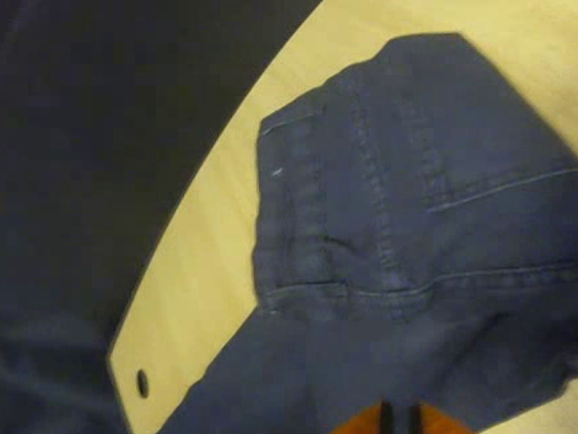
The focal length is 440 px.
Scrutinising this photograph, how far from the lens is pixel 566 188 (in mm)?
221

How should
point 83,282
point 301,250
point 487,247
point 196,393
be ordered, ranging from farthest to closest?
point 83,282
point 196,393
point 301,250
point 487,247

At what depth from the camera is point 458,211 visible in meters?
0.26

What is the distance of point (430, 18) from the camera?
1.283 feet

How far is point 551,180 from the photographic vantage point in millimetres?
227

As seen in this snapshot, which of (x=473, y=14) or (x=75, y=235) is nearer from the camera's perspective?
(x=473, y=14)

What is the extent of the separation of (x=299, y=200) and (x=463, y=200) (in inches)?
5.68

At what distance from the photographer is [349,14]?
1.626 ft

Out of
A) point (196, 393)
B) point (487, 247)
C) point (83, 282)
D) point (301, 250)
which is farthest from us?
point (83, 282)

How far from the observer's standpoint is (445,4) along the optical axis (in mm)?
380

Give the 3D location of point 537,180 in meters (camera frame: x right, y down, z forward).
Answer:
(0.153, -0.027, 0.233)

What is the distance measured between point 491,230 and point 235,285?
0.37 m

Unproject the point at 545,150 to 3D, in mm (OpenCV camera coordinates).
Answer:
(162, -51, 235)

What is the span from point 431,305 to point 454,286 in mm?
22

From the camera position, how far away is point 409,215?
0.28 metres

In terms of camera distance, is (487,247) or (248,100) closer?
(487,247)

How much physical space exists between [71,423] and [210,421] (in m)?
0.74

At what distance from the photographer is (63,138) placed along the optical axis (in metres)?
0.51

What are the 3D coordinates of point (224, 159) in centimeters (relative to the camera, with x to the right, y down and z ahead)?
(-9.8, -9.6, 62.7)

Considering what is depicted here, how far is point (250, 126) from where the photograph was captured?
0.60m

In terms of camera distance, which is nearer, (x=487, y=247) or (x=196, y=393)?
(x=487, y=247)

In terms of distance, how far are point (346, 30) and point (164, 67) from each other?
9.49 inches

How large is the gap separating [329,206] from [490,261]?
13.9 centimetres
